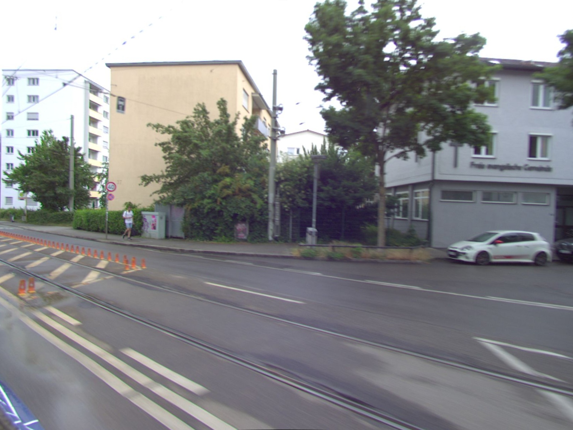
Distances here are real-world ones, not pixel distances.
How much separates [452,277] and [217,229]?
1291 cm

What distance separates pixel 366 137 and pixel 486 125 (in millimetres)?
4658

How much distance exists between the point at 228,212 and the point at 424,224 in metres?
11.3

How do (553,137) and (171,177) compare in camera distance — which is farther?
(171,177)

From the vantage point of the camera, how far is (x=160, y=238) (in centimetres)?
2134

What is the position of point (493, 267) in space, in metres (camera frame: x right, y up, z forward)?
(8.40, -2.09, 14.54)

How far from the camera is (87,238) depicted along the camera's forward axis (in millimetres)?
21940

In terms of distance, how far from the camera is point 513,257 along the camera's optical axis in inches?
582

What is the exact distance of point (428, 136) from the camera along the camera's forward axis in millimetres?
16910

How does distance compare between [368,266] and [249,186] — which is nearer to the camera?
[368,266]

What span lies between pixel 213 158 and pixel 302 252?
966cm

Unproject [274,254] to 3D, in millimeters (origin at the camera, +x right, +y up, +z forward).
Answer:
(-531, -1645, 15387)

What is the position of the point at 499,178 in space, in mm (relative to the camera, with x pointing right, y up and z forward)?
(11615, 1921, 19573)

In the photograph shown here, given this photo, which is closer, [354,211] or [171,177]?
[354,211]

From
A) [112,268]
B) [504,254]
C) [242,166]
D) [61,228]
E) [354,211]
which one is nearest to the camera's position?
[112,268]

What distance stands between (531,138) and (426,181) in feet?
23.2

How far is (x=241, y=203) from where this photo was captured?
1908 centimetres

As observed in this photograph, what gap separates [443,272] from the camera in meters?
12.3

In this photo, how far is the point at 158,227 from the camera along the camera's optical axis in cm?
2122

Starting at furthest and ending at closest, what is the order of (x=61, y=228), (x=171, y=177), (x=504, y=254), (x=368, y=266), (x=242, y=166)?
1. (x=61, y=228)
2. (x=171, y=177)
3. (x=242, y=166)
4. (x=504, y=254)
5. (x=368, y=266)

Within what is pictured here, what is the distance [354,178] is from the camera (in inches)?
810

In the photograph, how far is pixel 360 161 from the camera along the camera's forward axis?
861 inches

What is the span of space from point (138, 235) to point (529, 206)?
23.2 metres
